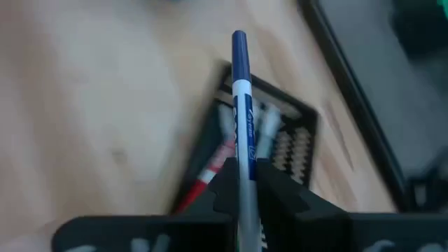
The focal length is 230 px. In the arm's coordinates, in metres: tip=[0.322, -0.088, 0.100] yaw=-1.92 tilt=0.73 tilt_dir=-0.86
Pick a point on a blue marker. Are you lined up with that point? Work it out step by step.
Blue marker: pixel (249, 234)
Where the gripper would land, going straight down: (191, 175)
Error right in the picture ≈ -0.008 m, after correcting for the viewing angle (in raw pixels, the point is right of the landing spot)
Error up in the picture ≈ -0.026 m
Picture right, in the arm's axes = (cos(yaw), sin(yaw)) = (cos(-1.92), sin(-1.92)) = (-0.342, -0.940)
Picture up, in the arm's axes = (-sin(yaw), cos(yaw)) = (0.940, -0.342)
Move = error right × picture right + error up × picture up = -0.008 × (-0.342, -0.940) + (-0.026) × (0.940, -0.342) = (-0.022, 0.016) m
New position = tip + move = (0.322, -0.088) + (-0.022, 0.016) = (0.300, -0.072) m
Distance to move = √((-0.022)² + 0.016²) = 0.027 m
Lined up (within 0.02 m)? 0.027 ≥ 0.02, so no
